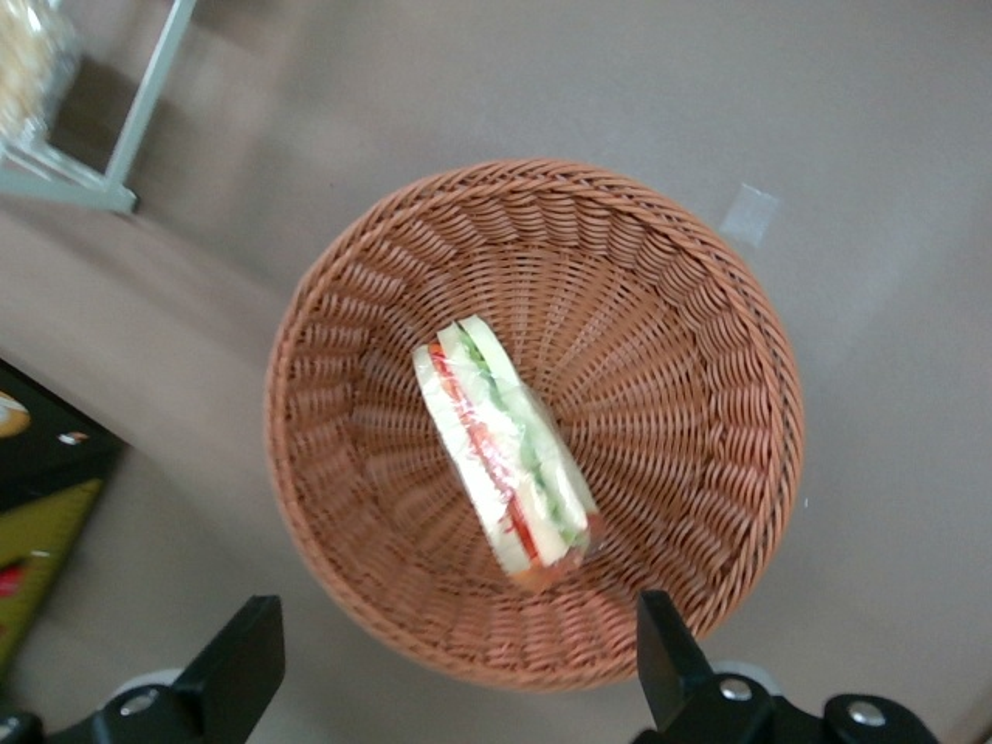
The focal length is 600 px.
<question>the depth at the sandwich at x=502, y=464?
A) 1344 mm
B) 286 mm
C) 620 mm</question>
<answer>B</answer>
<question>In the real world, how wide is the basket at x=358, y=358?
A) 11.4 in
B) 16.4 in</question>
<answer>A</answer>
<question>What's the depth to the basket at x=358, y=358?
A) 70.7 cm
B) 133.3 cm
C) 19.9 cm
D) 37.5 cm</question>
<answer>D</answer>
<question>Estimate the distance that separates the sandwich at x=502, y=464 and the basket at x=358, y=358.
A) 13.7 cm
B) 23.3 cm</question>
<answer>A</answer>
